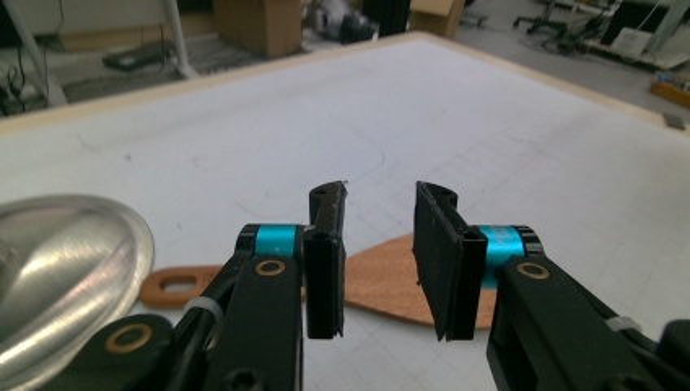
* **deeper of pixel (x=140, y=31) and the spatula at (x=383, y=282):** pixel (x=140, y=31)
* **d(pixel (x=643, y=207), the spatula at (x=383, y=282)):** 0.26 metres
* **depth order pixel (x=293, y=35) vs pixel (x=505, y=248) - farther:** pixel (x=293, y=35)
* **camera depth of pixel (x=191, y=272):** 0.21 metres
